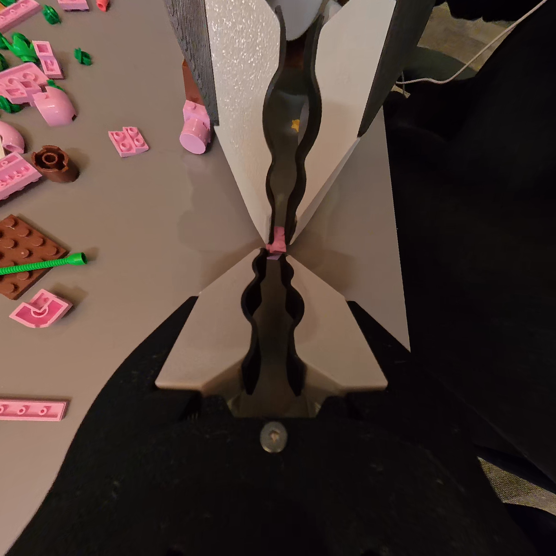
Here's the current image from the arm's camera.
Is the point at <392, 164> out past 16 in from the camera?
nope
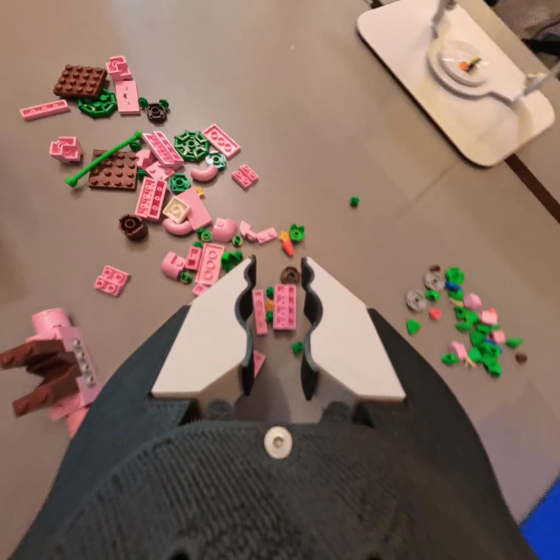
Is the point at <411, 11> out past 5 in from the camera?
yep
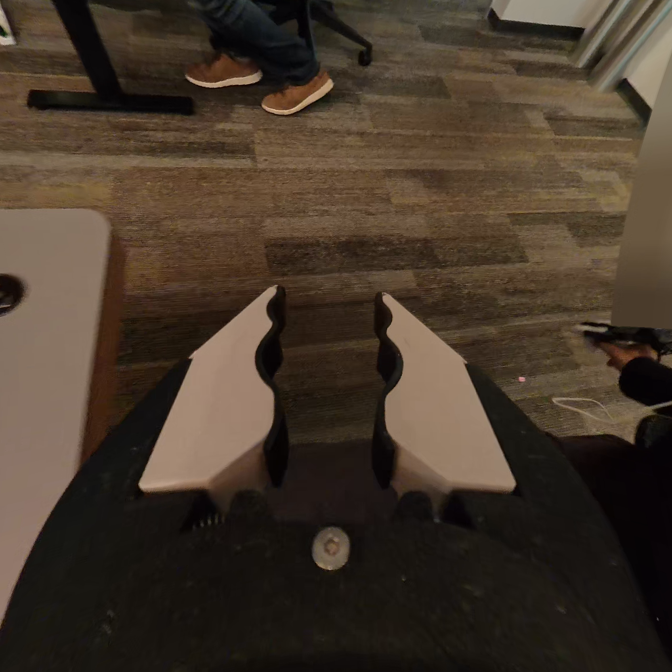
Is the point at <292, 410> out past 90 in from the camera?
nope
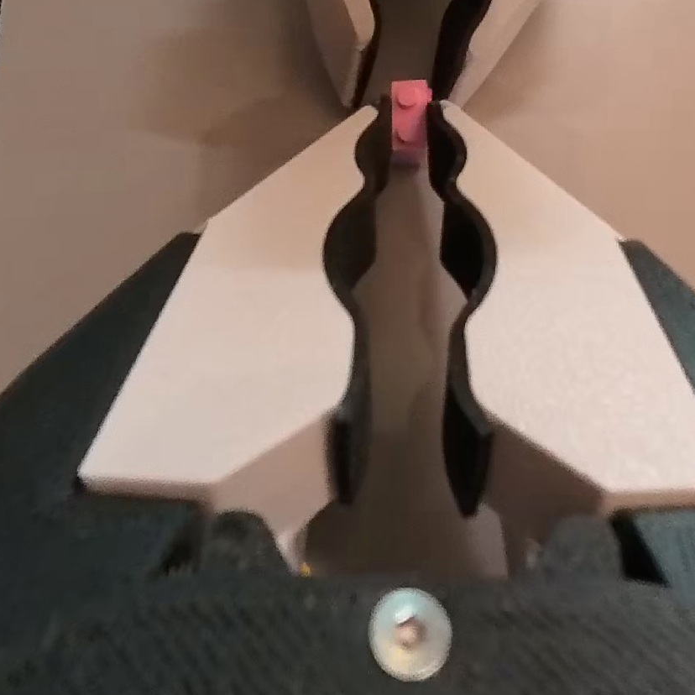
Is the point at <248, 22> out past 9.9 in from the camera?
nope
